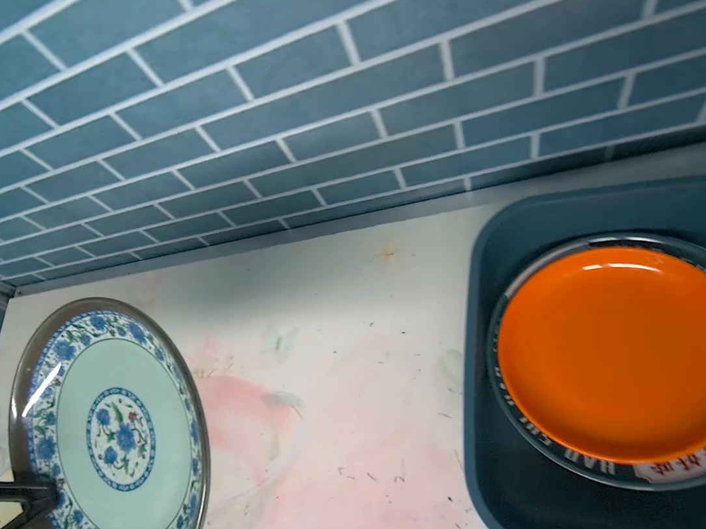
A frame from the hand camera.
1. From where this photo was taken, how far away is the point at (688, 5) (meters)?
The point at (688, 5) is at a depth of 0.326 meters.
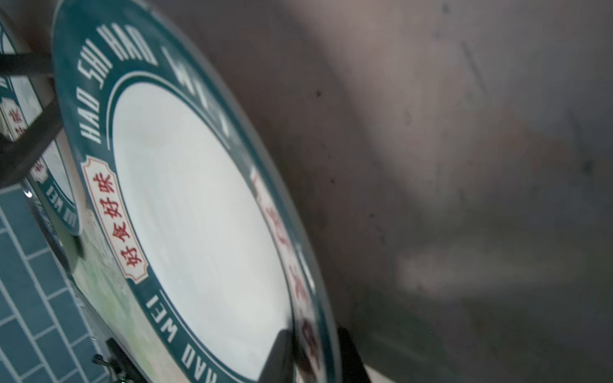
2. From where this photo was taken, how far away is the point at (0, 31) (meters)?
The point at (0, 31) is at a depth of 0.192 meters.
